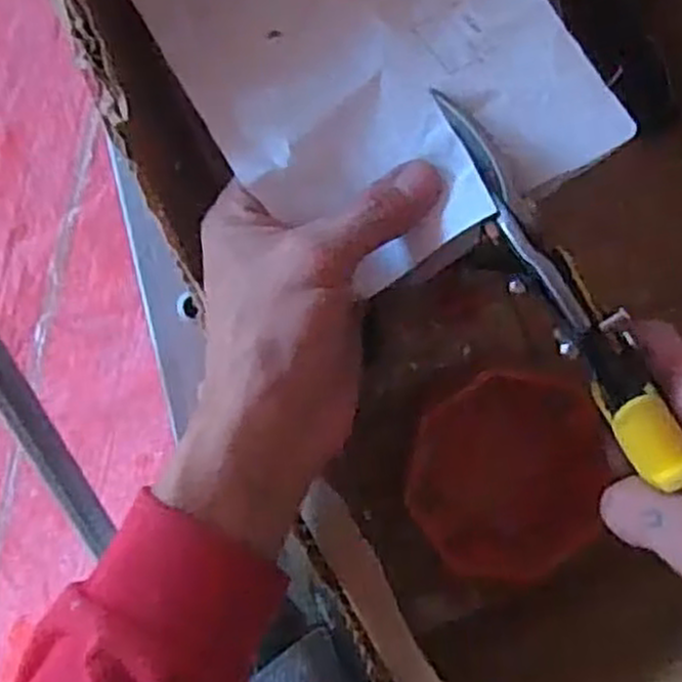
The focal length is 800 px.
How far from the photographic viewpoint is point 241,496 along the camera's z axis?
282 mm

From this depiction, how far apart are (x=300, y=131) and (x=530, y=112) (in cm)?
8.9

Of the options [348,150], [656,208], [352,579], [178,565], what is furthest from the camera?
[656,208]

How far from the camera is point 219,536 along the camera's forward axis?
0.280m

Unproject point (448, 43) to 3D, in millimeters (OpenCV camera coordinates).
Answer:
(41, -115, 297)

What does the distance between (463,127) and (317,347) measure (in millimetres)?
98

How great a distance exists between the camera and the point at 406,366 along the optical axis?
0.441m

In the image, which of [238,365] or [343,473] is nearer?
[238,365]

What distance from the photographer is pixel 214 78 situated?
314mm

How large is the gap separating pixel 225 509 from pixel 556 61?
20.4 cm

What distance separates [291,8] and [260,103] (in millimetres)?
45

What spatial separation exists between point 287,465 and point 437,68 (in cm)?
15.8

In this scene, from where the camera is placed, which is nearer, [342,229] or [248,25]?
[342,229]

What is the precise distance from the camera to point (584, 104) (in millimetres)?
288

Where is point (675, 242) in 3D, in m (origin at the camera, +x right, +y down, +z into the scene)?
(0.192, -0.056, 0.440)

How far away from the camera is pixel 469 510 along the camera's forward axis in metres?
0.423

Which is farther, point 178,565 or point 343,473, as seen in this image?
point 343,473

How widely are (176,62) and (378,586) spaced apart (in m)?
0.228

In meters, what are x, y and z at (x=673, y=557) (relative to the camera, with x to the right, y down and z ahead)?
(0.113, 0.073, 0.269)

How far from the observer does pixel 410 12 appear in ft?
0.996

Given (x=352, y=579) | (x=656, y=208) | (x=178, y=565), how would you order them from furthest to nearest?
(x=656, y=208) > (x=352, y=579) > (x=178, y=565)

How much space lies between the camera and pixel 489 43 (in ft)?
0.971

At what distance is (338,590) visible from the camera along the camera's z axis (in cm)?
34.0
